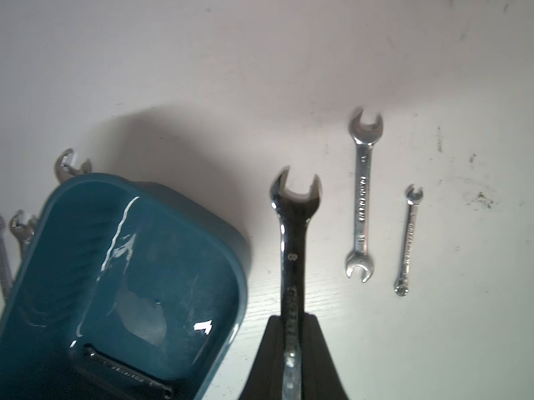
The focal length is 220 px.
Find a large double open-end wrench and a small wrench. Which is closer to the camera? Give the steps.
Large double open-end wrench: pixel (294, 207), depth ≈ 8.5 cm
Small wrench: pixel (365, 134), depth ≈ 20.5 cm
Depths: 8.5 < 20.5
Closer to the camera: large double open-end wrench
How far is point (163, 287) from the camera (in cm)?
23.2
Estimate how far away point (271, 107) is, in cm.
21.0
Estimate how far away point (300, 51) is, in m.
0.202
